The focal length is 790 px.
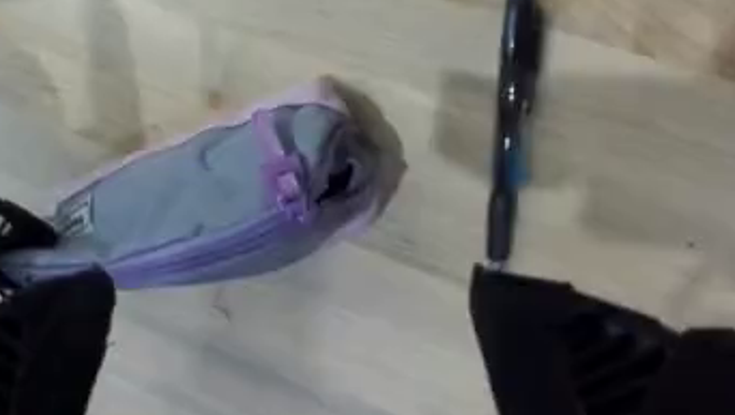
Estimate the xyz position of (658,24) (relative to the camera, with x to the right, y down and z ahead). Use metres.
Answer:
(0.122, -0.077, 0.350)

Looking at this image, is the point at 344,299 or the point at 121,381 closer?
the point at 344,299

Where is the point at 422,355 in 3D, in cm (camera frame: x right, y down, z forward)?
(2.9, 8.2, 43.6)

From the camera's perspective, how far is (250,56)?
1.366 ft

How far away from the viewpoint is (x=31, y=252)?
40.8 cm

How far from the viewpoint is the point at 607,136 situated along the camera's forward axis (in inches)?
14.57

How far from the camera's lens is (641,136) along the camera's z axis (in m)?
0.365

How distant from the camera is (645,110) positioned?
1.186ft

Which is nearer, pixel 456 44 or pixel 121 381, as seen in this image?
pixel 456 44

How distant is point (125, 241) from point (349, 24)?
0.502 feet

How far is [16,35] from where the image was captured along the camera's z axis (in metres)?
0.464

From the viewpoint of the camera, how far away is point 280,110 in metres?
0.377

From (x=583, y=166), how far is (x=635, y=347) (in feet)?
0.786

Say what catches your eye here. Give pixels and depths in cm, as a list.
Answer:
- bag (215, 205): 34.8 cm

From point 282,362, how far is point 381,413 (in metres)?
0.066

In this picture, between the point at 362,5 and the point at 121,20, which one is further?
the point at 121,20

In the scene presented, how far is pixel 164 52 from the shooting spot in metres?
0.433

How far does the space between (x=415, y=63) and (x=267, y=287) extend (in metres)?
0.158
